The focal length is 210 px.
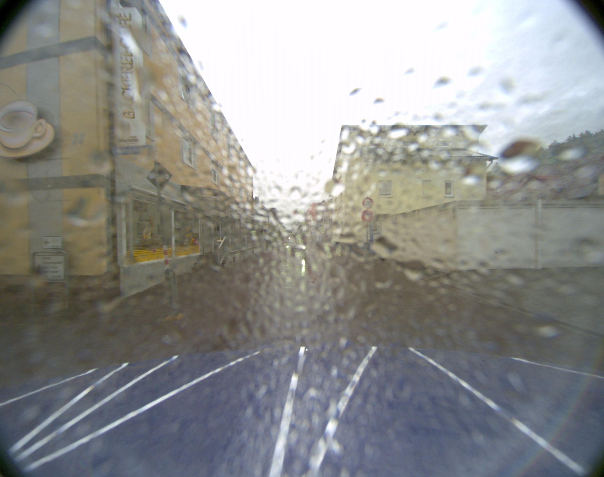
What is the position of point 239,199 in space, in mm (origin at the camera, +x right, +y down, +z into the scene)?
(-5612, -3644, 18744)

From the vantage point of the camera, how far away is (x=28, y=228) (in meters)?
5.38

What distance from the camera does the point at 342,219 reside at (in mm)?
20056

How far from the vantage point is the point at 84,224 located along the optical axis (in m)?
5.13

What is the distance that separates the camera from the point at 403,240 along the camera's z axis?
1056 centimetres

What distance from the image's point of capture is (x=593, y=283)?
6189mm

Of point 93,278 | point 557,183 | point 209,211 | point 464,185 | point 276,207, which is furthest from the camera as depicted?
point 276,207

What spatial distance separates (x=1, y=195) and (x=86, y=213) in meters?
2.70

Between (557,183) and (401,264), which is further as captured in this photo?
(557,183)

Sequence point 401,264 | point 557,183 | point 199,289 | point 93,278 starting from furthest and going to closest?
point 557,183 > point 401,264 > point 199,289 > point 93,278

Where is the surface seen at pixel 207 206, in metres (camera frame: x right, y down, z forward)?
(-5.28, -1.87, 11.64)

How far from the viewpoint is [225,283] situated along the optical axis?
7.83 metres

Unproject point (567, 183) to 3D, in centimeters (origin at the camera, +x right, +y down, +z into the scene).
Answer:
(2868, -623, 2303)

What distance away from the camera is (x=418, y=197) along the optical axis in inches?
644

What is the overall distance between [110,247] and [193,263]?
4.55 m

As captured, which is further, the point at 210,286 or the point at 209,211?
the point at 209,211

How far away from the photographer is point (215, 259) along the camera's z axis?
909cm

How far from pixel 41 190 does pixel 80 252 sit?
1941 millimetres

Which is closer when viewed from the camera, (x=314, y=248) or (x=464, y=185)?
(x=464, y=185)

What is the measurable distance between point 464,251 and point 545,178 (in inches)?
1120

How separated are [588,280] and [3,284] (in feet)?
54.7

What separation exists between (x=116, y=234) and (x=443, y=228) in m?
10.4

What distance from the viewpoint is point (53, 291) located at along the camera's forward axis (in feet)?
17.4
